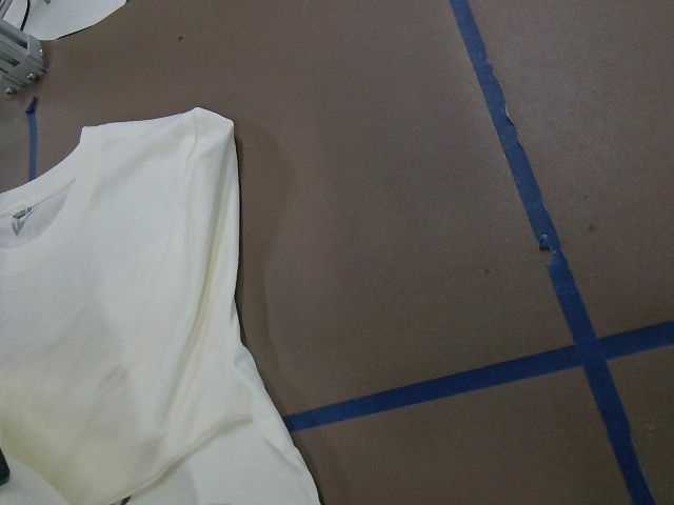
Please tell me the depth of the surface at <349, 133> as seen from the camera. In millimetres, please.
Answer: Roughly 318 mm.
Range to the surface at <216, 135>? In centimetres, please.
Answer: Roughly 35.4 cm.
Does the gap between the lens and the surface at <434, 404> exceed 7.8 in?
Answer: yes
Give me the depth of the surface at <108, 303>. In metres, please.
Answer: Its depth is about 0.371 m.
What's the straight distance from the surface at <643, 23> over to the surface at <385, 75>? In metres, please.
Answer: 0.144 m
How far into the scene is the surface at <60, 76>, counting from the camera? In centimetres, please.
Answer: That's 47.3 cm.
